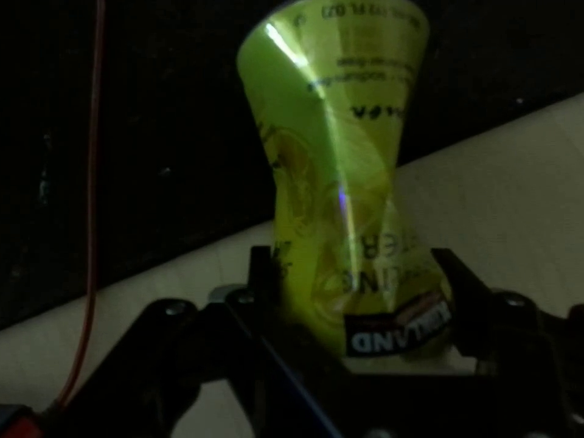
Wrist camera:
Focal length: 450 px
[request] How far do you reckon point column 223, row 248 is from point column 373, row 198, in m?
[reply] 0.082
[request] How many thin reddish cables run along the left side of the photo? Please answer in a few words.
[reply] One cable
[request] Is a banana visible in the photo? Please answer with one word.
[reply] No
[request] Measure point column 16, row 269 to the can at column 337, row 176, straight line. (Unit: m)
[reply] 0.136
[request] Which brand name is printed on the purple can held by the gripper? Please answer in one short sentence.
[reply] The can is yellow-green rather than purple, and the brand name on it is Kirkland.
